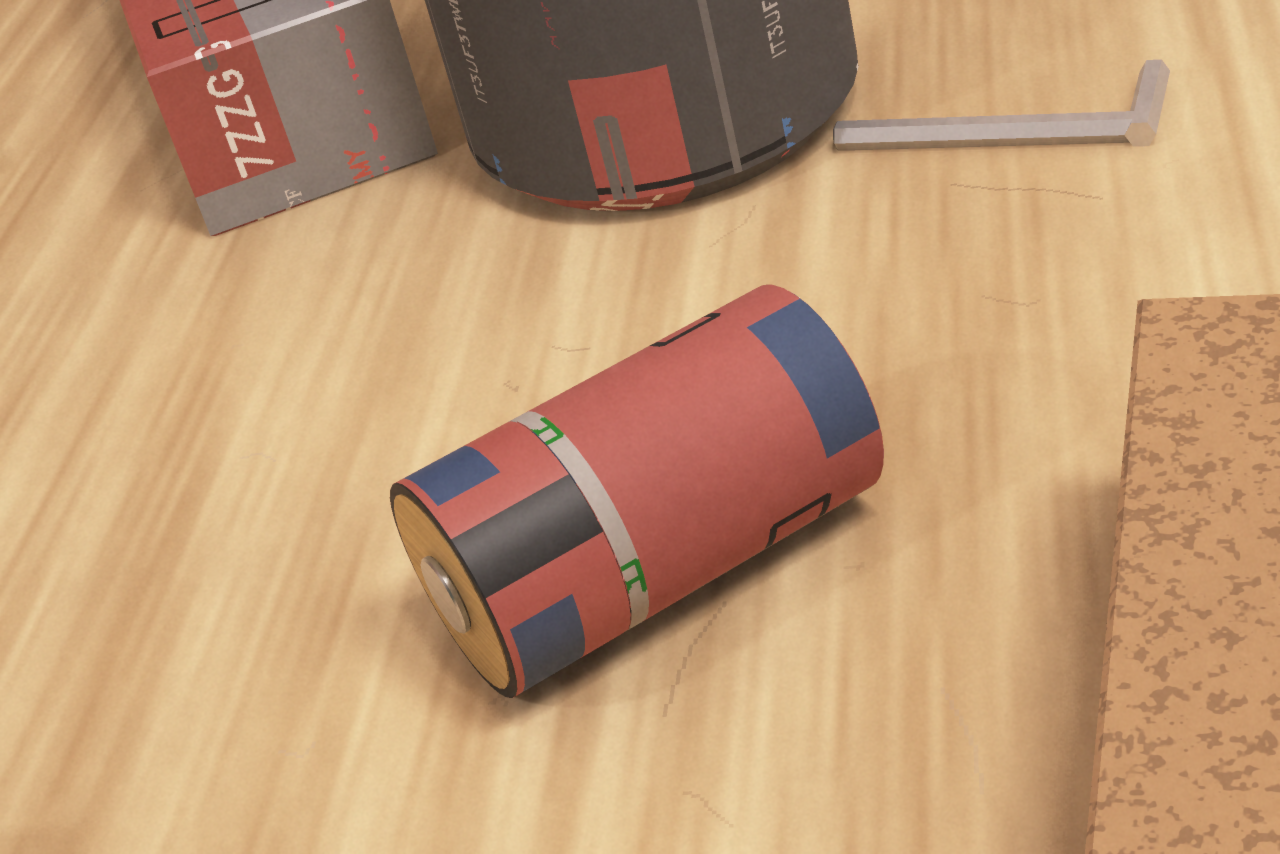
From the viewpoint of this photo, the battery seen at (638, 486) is 10 inches away.
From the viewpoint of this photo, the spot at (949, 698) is 10 inches away.
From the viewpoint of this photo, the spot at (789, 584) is 11 inches away.
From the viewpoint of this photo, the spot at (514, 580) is 10 inches away.
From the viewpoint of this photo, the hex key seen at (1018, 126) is 14 inches away.
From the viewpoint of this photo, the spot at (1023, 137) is 14 inches away.
